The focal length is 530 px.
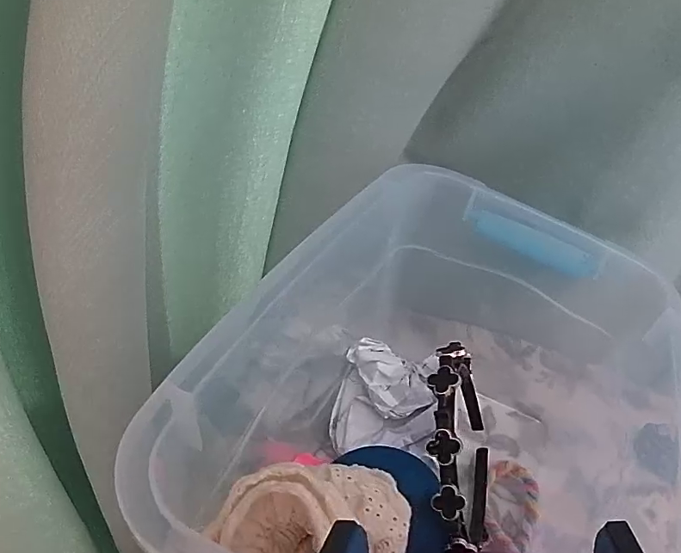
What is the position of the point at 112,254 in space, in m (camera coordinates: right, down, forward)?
(-0.097, -0.014, 0.209)

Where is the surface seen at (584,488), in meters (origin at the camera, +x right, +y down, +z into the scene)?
(0.180, 0.157, 0.341)

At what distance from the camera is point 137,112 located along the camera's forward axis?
184mm

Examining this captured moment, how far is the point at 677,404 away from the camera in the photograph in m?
0.20

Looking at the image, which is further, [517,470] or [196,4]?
[517,470]

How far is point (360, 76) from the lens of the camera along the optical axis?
0.33 meters

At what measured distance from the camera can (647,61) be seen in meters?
0.27

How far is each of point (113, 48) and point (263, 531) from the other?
178 mm

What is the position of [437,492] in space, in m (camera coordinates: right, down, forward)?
(0.044, 0.103, 0.234)

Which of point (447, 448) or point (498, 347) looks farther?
point (498, 347)

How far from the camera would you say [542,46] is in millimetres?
299

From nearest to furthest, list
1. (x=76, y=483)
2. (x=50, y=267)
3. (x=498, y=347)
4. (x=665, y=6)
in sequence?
1. (x=50, y=267)
2. (x=665, y=6)
3. (x=76, y=483)
4. (x=498, y=347)

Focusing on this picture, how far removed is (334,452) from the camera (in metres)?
0.33

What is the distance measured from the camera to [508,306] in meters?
0.37

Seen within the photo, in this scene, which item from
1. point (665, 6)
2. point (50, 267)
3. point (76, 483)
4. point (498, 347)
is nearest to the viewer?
point (50, 267)

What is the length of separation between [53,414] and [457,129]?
31.0 centimetres

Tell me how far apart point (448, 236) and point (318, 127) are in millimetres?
118

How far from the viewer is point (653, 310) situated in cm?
28.9

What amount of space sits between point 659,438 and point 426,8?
0.925 feet

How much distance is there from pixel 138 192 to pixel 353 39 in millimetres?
177

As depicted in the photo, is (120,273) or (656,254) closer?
(120,273)

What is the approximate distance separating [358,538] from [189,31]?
0.914 feet

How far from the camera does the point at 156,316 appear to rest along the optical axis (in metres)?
0.39
